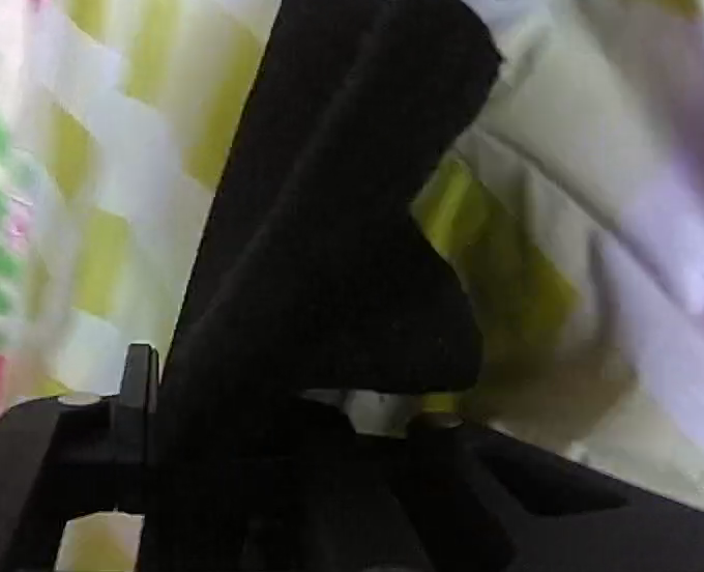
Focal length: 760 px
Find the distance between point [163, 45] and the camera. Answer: I'd say 31.2 centimetres.
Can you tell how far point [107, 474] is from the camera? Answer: Roughly 8.8 centimetres from the viewpoint.
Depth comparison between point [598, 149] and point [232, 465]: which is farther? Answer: Point [598, 149] sits farther back.
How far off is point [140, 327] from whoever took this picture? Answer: 33.5 centimetres or so.
